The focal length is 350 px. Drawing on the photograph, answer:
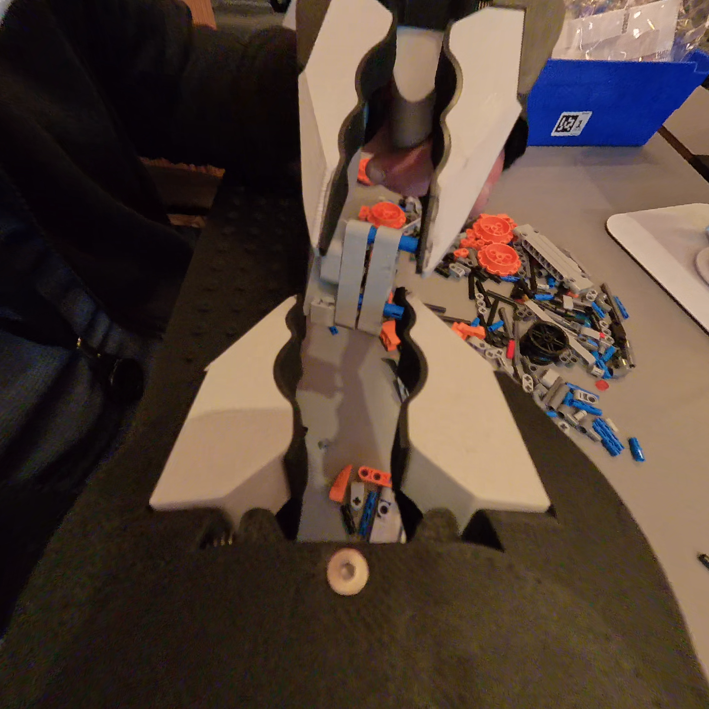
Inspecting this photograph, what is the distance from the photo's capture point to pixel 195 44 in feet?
0.893

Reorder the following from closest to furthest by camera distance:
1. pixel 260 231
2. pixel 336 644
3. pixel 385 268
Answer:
1. pixel 336 644
2. pixel 385 268
3. pixel 260 231

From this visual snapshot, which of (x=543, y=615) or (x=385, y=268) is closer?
(x=543, y=615)

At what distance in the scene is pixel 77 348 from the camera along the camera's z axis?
212 mm

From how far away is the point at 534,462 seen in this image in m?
0.071

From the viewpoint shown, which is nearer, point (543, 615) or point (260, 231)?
point (543, 615)

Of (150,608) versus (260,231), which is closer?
(150,608)

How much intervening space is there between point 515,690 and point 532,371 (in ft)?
0.842

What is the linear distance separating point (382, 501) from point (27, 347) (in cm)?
21.9

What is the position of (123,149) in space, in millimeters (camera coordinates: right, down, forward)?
(-169, -151, 243)

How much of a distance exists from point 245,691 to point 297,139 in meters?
0.333

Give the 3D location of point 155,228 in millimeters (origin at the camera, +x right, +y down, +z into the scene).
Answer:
(-156, -100, 267)

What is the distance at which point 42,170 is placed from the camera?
0.179 meters

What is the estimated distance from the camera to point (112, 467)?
0.226 ft

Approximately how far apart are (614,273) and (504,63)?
308 millimetres

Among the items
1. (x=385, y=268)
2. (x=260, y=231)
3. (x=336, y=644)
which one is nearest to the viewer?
(x=336, y=644)

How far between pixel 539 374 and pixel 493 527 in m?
0.246

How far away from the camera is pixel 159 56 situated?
25.9cm

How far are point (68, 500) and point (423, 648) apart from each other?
0.230 metres

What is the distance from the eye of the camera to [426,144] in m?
0.168

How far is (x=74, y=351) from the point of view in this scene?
0.701 ft

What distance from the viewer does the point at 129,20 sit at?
23.5 centimetres

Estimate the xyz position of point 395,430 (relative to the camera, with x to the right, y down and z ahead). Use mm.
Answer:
(29, 50, 245)
